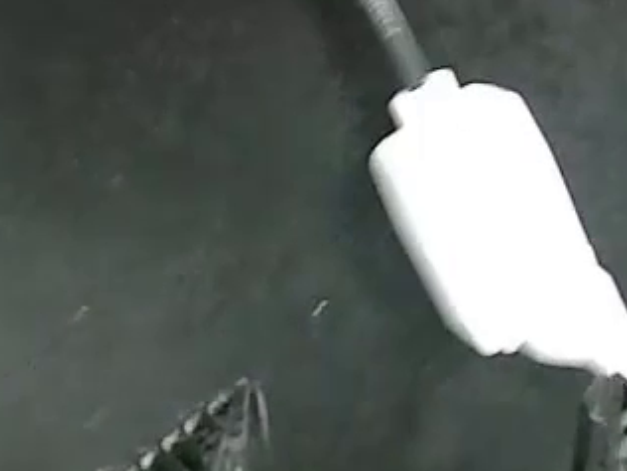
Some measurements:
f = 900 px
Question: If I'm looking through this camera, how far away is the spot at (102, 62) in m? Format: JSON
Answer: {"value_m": 0.172}

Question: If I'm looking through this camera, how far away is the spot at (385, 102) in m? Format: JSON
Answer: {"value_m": 0.189}

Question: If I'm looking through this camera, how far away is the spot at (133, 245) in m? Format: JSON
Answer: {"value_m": 0.181}

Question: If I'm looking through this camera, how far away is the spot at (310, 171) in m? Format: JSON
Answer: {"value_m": 0.188}

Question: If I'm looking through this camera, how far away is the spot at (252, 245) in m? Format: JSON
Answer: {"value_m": 0.188}

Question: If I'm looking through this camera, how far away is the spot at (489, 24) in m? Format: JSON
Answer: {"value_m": 0.192}

